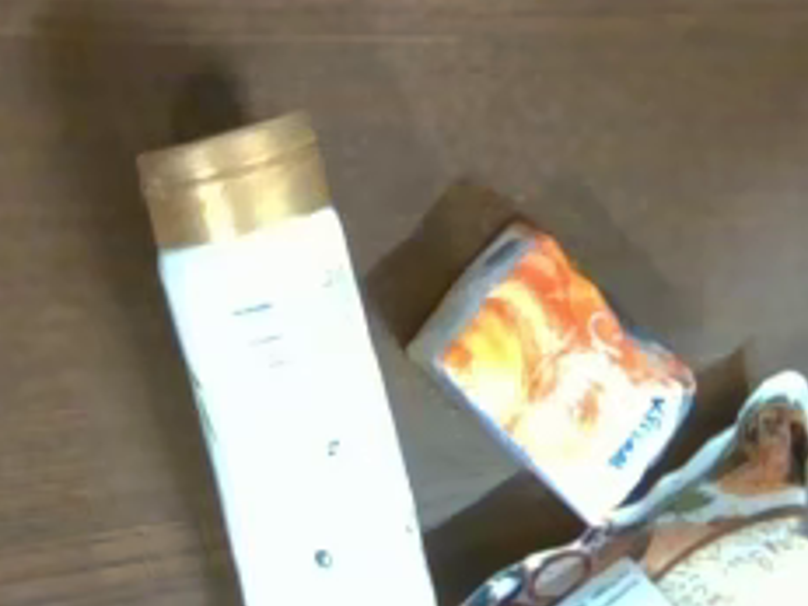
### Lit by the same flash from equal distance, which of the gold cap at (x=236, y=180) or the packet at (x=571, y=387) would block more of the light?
The packet.

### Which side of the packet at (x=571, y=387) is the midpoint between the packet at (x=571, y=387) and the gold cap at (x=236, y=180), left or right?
Left.

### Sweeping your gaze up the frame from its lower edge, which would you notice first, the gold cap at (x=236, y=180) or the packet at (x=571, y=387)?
The packet.

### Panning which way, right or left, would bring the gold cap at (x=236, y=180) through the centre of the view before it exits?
Left.

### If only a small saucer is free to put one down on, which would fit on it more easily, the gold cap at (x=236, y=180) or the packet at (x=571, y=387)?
The gold cap.

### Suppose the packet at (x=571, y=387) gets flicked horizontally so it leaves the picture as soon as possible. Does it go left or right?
Right.

